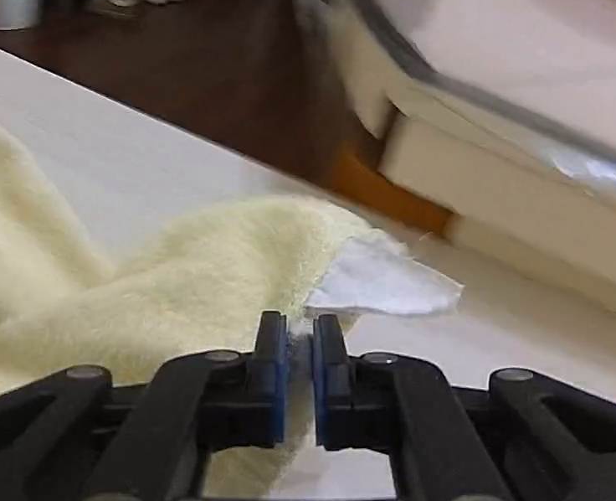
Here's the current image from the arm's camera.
Prompt: I want to know how far the spot at [555, 394] is from the camera. Use a full sentence.
Response: The depth of the spot at [555, 394] is 87mm.

Prompt: In this picture, how far from the camera is the spot at [291, 253]? Use a full sentence.
Response: Along the camera's viewing axis, the spot at [291, 253] is 199mm out.

Prompt: Which is further off, the spot at [149, 96] or the spot at [525, 183]? Use a full sentence.
Response: From the camera's viewpoint, the farther of the spot at [149, 96] and the spot at [525, 183] is the spot at [149, 96].

Prompt: 500mm — is the spot at [562, 295] closer than that to the camera? Write 1 for yes and 0 for no.
Response: 1

Prompt: Quick one: depth of the spot at [166, 54]? Use a full sentence.
Response: The distance between the lens and the spot at [166, 54] is 2030mm.

